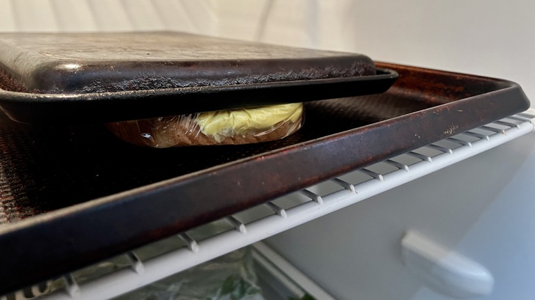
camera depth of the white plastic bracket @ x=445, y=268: 367 mm
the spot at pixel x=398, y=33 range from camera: 401 mm
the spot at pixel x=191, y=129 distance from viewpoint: 256 mm
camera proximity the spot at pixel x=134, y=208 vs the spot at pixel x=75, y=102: the spot at pixel x=134, y=208
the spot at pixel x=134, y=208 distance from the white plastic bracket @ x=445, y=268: 257 mm
